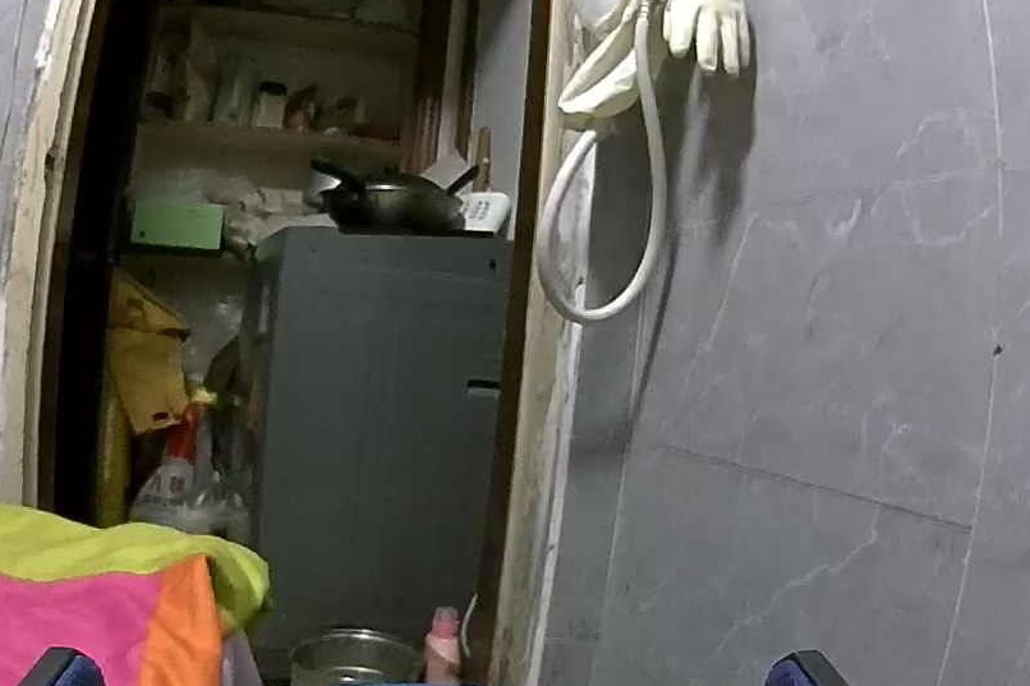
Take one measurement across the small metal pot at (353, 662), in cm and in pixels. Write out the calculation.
Physical size ≈ 21.6 cm
Edge pixels: (289, 668), (415, 649)
Size in pixels = sqrt((415 - 289)^2 + (668 - 649)^2) = 127 px
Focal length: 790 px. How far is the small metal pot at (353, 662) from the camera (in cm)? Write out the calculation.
Distance from the camera = focal length * physical size / size in pixels = 790 * 21.6 / 127 = 134.4 cm
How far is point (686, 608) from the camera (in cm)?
90.6
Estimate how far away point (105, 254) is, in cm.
160.7
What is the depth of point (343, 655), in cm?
130.2
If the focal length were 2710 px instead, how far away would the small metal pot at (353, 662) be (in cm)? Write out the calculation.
Distance from the camera = focal length * physical size / size in pixels = 2710 * 21.6 / 127 = 460.9 cm
